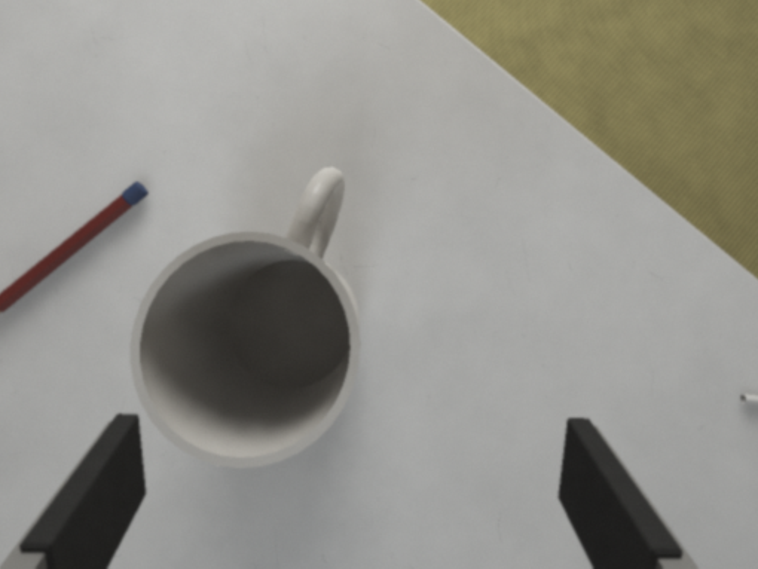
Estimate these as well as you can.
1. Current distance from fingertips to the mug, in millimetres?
~163 millimeters
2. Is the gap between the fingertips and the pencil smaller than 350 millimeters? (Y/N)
Y
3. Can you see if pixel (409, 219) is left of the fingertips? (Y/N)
N
